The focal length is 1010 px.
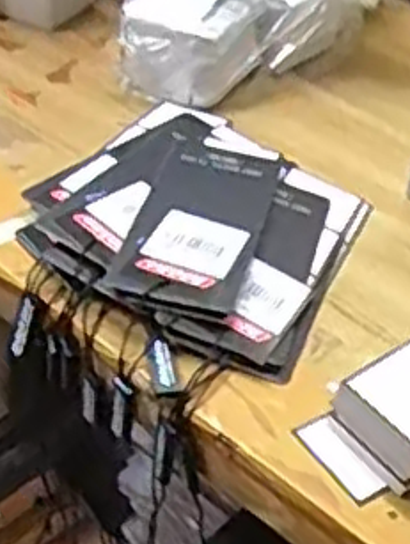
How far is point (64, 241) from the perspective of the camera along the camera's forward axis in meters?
0.397

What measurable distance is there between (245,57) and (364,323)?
17.1cm

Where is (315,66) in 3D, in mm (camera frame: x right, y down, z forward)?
(59, -110, 543)

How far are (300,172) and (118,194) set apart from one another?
8.9 cm

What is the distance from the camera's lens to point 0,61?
53.6cm

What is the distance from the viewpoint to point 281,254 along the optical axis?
0.413 meters

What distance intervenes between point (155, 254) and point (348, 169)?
0.133 metres

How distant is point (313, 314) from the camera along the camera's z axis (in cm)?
39.6

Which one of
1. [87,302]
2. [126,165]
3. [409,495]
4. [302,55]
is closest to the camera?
[409,495]

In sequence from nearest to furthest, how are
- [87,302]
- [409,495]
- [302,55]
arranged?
[409,495], [87,302], [302,55]

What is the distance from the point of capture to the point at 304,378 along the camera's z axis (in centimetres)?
37.4

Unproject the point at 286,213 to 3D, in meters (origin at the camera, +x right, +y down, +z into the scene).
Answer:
(0.035, -0.025, 0.432)

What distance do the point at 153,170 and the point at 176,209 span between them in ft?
0.101

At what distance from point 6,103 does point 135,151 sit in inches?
3.24

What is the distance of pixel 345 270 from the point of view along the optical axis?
0.420m

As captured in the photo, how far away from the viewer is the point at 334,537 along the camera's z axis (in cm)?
32.6

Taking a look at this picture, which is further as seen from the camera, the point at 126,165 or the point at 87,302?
the point at 126,165

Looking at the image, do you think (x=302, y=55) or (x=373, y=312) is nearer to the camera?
(x=373, y=312)

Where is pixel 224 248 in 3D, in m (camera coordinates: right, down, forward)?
(0.008, -0.009, 0.397)

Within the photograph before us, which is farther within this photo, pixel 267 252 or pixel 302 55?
pixel 302 55

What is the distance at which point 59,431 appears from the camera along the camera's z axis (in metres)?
1.033

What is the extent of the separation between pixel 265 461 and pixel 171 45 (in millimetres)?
232

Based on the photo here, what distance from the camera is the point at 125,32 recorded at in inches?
19.76
